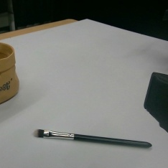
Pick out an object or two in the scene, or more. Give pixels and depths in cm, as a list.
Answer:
- brush [92, 137]: 21.3 cm

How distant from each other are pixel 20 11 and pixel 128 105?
2502 millimetres

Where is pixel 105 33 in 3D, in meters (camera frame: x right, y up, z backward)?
(0.078, 0.187, -0.597)

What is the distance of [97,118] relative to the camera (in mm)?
249

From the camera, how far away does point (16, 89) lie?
24.7 cm

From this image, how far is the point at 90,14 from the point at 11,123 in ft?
4.200

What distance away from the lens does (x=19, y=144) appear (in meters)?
0.186

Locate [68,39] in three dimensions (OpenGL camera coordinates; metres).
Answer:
(-0.050, 0.141, -0.497)

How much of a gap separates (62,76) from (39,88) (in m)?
0.062

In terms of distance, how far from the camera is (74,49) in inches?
17.43

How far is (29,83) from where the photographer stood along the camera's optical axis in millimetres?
287

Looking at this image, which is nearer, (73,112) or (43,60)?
(73,112)

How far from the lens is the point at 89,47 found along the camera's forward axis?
1.541 ft

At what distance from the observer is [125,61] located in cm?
42.9

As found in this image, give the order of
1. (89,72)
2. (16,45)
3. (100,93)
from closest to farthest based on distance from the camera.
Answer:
(100,93), (89,72), (16,45)

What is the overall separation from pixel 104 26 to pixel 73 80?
42.5cm

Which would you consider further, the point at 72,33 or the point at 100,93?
the point at 72,33

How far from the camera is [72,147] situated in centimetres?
19.9
